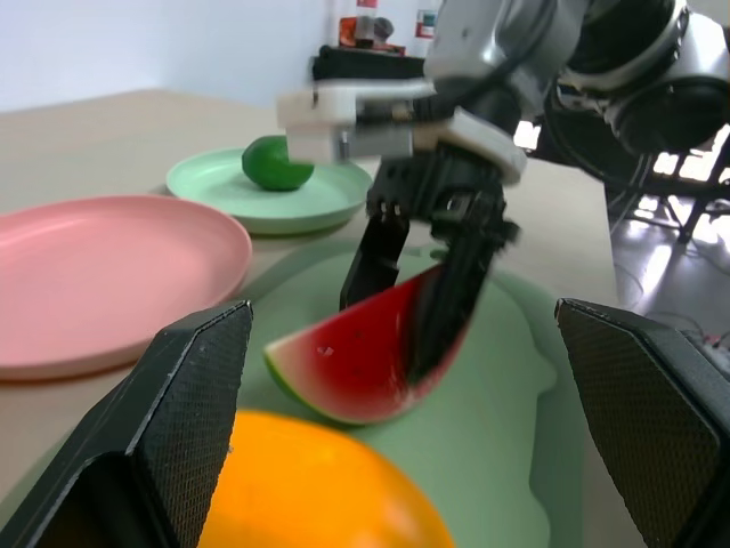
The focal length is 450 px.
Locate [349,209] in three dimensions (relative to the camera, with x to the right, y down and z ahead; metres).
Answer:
(-0.013, -0.057, 0.391)

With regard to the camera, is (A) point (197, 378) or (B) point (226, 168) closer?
(A) point (197, 378)

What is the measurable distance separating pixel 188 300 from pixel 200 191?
0.613ft

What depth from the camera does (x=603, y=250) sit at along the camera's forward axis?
0.40m

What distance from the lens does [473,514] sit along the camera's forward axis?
17.3 cm

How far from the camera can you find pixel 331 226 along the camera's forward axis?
0.39 m

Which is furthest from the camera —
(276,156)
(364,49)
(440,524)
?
(364,49)

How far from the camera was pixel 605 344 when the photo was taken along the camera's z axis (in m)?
0.08

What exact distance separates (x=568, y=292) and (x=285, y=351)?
23.3 centimetres

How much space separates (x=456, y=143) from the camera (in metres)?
0.20

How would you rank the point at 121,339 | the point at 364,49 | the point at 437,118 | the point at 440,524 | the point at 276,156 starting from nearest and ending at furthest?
the point at 440,524, the point at 437,118, the point at 121,339, the point at 276,156, the point at 364,49

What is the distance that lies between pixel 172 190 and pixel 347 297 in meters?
0.23

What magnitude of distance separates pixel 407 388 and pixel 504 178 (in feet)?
0.36

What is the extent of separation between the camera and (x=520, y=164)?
21.8cm

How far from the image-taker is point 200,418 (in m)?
0.07

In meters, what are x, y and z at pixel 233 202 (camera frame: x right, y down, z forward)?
(-0.122, -0.068, 0.419)

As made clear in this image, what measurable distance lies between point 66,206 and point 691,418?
1.315 ft

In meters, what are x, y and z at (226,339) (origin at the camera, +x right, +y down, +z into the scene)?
(-0.027, 0.012, 0.086)

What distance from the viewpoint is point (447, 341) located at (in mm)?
199

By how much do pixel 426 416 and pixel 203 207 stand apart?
238mm

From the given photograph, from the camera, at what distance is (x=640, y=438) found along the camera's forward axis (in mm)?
70

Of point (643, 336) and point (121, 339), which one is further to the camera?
point (121, 339)

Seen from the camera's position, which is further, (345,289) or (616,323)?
(345,289)
